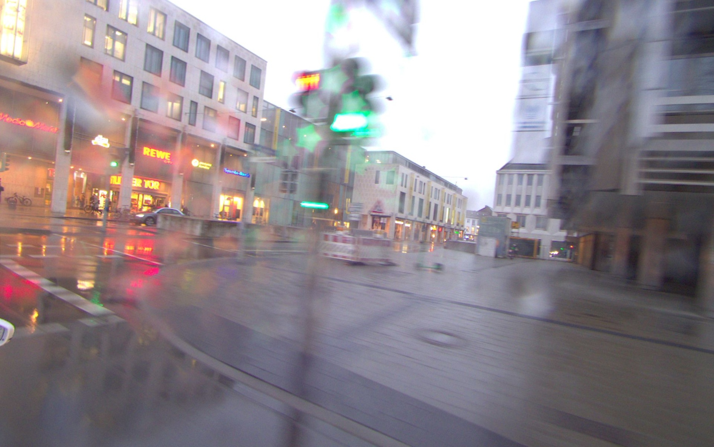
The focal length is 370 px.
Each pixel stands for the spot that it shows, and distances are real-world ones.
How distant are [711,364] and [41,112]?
43.3 meters

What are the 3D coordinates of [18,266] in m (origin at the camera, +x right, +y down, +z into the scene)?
(-6.71, 0.61, 7.23)

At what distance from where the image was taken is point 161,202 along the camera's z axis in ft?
144

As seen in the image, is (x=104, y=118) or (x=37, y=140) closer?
(x=37, y=140)

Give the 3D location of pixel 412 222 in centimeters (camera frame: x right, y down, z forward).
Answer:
(1158, -230, 7878)

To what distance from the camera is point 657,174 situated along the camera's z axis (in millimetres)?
9822

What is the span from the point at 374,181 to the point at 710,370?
68414 millimetres

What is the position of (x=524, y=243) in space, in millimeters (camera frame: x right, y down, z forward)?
(23609, 1341, 52333)

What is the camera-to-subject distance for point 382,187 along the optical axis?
7165 cm

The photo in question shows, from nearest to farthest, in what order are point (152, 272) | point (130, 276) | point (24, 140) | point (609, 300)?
point (130, 276)
point (152, 272)
point (609, 300)
point (24, 140)

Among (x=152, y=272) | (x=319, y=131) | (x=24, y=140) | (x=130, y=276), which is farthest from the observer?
(x=24, y=140)

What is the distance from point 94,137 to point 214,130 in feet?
37.7

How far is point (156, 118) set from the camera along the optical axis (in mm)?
36486

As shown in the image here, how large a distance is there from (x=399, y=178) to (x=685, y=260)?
164ft

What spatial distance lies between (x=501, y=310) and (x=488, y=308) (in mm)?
276

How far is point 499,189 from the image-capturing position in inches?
2394

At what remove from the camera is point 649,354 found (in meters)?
5.68

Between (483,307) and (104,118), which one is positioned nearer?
(483,307)

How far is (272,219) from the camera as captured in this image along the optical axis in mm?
56127

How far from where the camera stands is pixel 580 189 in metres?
15.4

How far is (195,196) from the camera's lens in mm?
44762

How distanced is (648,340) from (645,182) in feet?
14.2

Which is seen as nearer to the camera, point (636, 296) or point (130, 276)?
point (130, 276)
